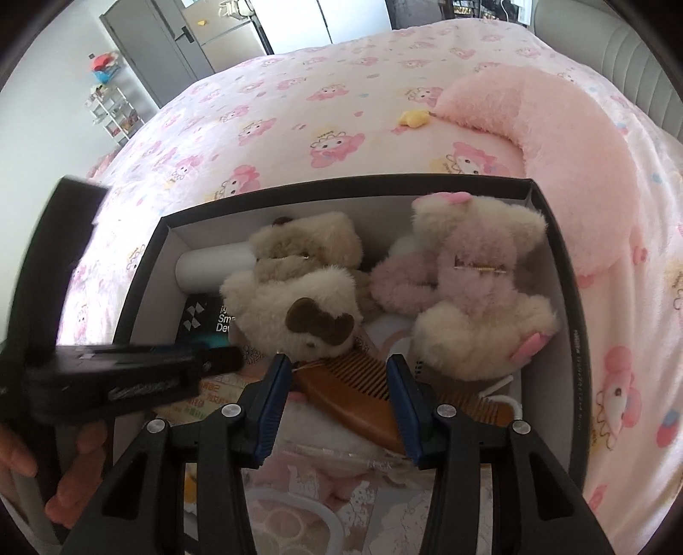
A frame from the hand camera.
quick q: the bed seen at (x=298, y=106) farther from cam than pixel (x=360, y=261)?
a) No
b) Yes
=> b)
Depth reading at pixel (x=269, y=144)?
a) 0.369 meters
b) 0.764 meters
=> a)
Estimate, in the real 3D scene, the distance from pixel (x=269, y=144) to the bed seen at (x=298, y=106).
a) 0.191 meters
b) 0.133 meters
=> b)
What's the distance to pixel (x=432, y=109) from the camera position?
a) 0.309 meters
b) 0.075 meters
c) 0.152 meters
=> a)
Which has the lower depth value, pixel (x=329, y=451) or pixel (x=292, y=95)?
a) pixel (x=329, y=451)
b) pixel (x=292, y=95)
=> a)
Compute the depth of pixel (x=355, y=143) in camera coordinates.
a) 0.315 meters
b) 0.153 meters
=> a)
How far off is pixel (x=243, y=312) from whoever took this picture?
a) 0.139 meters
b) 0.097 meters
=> a)
